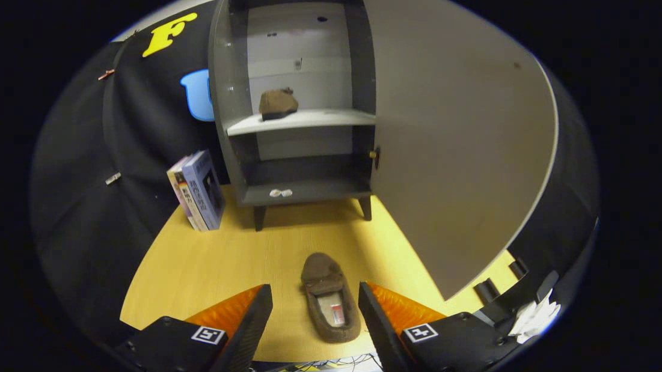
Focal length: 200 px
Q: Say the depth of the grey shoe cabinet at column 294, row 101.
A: Approx. 463 millimetres
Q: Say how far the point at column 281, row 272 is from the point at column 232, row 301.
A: Approx. 343 millimetres
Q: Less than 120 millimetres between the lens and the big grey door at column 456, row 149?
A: No
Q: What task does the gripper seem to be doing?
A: It seems to be putting a pair of brown slippers away in a small cabinet.
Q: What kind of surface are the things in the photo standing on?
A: They are standing on a yellowish, wood-coloured tabletop.
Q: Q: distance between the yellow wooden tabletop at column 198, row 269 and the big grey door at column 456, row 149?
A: Approx. 604 millimetres
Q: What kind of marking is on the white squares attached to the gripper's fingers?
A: A black-and-white square tag pattern
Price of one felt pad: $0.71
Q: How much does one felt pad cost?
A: $0.71
